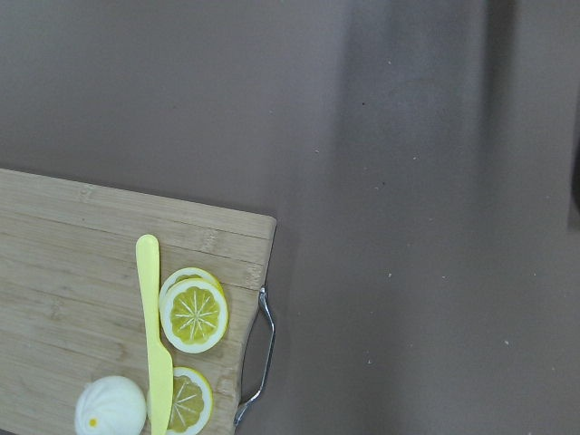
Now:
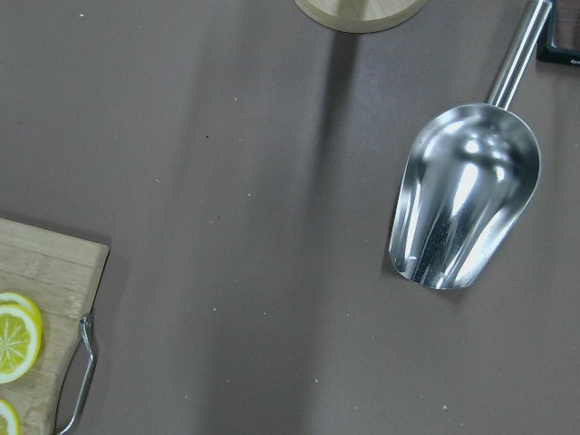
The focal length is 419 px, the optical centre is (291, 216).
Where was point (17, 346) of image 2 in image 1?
[207, 317]
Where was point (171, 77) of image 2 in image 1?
[319, 48]
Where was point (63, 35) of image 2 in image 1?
[207, 19]
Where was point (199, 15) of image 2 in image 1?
out of view
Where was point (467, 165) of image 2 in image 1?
out of view
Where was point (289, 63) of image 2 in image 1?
[442, 21]
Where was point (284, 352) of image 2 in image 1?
[468, 315]
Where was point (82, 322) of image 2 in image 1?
[261, 292]
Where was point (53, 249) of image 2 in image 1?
[226, 224]
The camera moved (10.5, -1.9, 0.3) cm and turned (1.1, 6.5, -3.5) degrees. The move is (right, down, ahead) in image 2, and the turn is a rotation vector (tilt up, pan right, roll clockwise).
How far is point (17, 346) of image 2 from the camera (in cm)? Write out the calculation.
Same point in image 1: (207, 317)
Lens distortion: small
Without the rotation = (207, 317) rotated by (-1.1, -6.5, 3.5) degrees = (149, 322)
Shift in x = 149 - 17 = 132 px
Pixels from centre = 149 - 291 = -142 px
Depth = (focal length * move right - pixels from centre * move ahead) / shift = (419 * 10.5 - (-142) * 0.3) / 132 = (4399.5 - (-42.6)) / 132 = 4442.1 / 132 = 33.7 cm
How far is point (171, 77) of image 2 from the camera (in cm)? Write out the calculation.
Same point in image 1: (319, 48)
Lens distortion: small
Without the rotation = (319, 48) rotated by (-1.1, -6.5, 3.5) degrees = (281, 58)
Shift in x = 281 - 171 = 110 px
Pixels from centre = 281 - 291 = -10 px
Depth = (focal length * move right - pixels from centre * move ahead) / shift = (419 * 10.5 - (-10) * 0.3) / 110 = (4399.5 - (-3)) / 110 = 4402.5 / 110 = 40.0 cm
